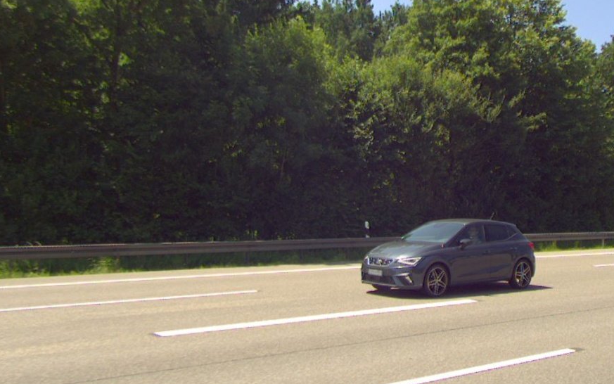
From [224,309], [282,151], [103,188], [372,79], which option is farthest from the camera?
[372,79]

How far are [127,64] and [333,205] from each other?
31.3 ft

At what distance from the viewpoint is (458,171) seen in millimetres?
34070

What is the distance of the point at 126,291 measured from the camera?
13.8 m

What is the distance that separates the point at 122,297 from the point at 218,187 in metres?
13.4

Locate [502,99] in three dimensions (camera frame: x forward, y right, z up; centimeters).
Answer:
(3309, 945, 431)

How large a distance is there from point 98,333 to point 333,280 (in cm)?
742

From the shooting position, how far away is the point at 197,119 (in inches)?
985

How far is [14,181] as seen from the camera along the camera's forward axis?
23.5m

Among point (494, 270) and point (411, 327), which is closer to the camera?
point (411, 327)

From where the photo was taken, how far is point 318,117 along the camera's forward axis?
27.8 meters

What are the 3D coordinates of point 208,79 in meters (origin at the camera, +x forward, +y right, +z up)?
(27.65, -3.72, 4.15)

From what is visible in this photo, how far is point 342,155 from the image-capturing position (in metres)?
29.3

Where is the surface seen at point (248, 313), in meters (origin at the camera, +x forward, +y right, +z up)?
(10.86, -0.87, -1.80)

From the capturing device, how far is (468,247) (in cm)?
1340

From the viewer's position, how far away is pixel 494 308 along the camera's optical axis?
11.1m

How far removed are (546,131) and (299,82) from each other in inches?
653

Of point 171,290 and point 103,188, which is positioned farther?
point 103,188

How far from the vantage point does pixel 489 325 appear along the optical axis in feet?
30.6

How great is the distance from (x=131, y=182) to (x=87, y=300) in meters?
13.9

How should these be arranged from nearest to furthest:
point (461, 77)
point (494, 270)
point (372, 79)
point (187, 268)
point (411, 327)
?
point (411, 327)
point (494, 270)
point (187, 268)
point (461, 77)
point (372, 79)

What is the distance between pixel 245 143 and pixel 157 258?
496cm

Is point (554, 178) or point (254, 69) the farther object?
point (554, 178)
